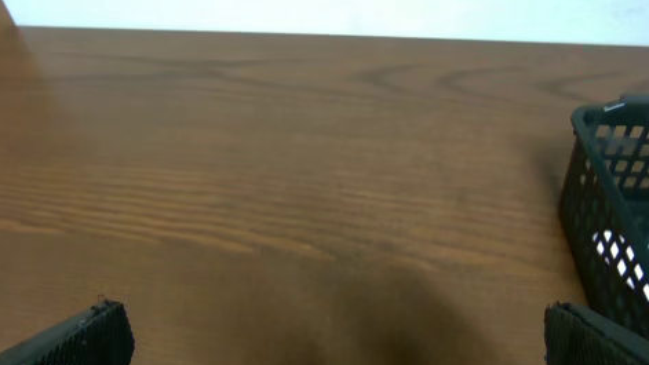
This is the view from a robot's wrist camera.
Query: What's the range from the camera to pixel (x=273, y=342)? A rough figure will do.
Result: 29 cm
Query: Distance from camera: which is greater, pixel (x=480, y=247) or pixel (x=79, y=174)?
Result: pixel (x=79, y=174)
Query: Check: pixel (x=372, y=236) nearer than 15 cm to camera? True or false?
Result: false
Query: Going by depth from the camera, is pixel (x=398, y=61) the nearer one relative to pixel (x=546, y=201)? True or false?
Result: false
Query: distance camera pixel (x=207, y=4)
A rough figure will do.
Result: 59 cm
Query: how far is pixel (x=480, y=247) from pixel (x=372, y=236) in real life
A rough figure will do.
Result: 8 cm
